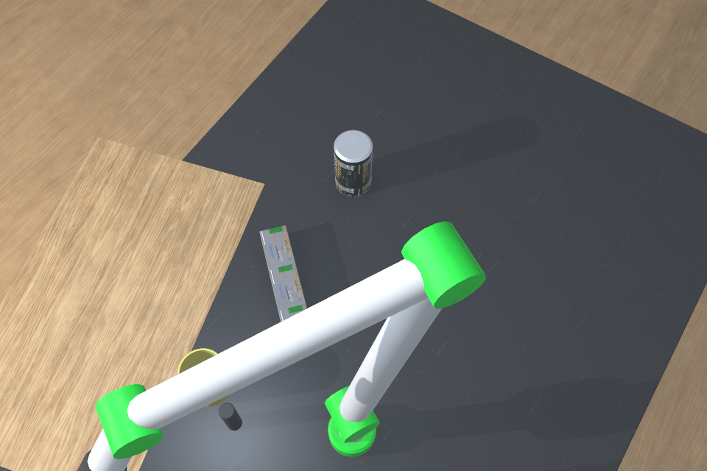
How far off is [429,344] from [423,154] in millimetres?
370

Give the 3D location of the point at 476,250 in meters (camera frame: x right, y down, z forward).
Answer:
(0.215, 0.026, 1.271)

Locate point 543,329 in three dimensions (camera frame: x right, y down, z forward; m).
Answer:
(0.316, 0.156, 1.205)

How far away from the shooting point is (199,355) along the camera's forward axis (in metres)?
1.124

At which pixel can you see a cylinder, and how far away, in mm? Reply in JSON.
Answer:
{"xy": [230, 416], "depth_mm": 1058}

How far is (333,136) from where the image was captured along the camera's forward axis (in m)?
1.380

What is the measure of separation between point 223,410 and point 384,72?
74.3 cm

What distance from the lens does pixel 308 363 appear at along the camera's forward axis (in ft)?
3.867

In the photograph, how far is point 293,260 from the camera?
1.223 metres

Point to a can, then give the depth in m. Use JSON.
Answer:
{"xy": [353, 163], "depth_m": 1.216}

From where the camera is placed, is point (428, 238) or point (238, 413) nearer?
point (428, 238)

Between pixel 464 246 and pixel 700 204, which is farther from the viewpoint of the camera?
pixel 700 204

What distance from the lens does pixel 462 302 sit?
1.227m

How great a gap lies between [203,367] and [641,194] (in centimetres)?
91.4

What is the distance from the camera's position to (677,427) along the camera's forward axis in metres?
1.747

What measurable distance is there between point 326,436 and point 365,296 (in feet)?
1.694

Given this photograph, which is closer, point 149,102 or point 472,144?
point 472,144

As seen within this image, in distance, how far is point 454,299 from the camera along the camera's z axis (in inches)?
26.57

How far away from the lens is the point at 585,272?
1.252 meters
